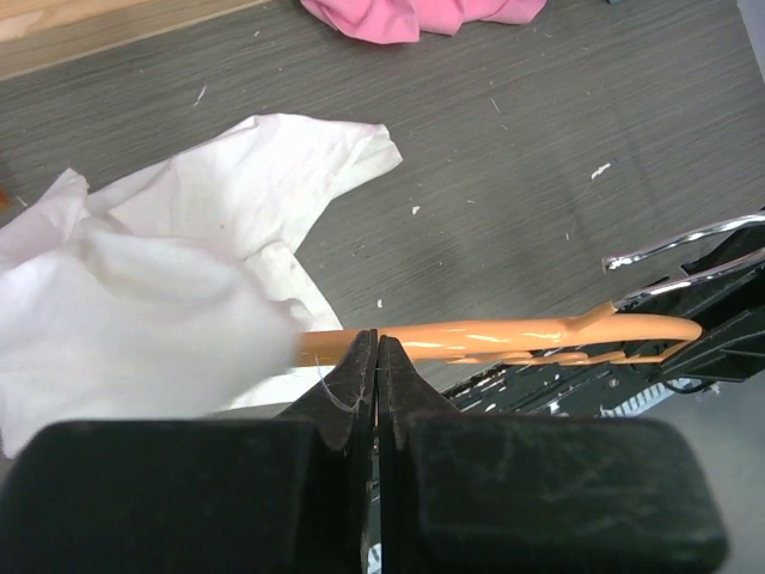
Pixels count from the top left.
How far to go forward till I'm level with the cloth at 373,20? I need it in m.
0.416
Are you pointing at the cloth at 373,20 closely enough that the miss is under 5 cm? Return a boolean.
false
